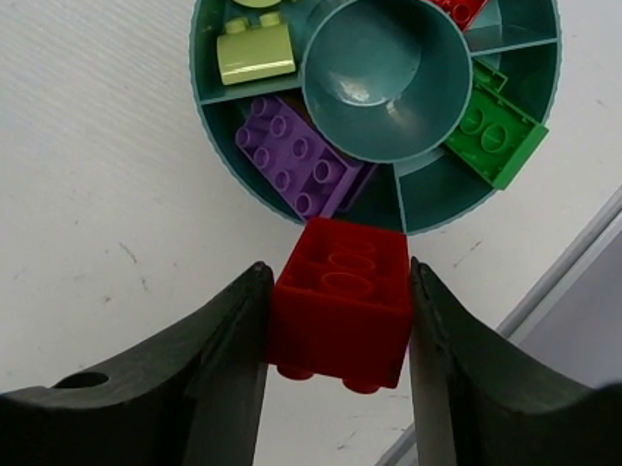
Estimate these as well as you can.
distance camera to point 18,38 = 31.2 cm.
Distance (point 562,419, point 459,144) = 21.9 cm.
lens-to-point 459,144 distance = 24.8 cm.
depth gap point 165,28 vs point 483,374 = 23.2 cm.
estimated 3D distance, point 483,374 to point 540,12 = 19.8 cm.
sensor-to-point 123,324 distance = 38.6 cm.
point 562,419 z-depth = 4.1 cm.
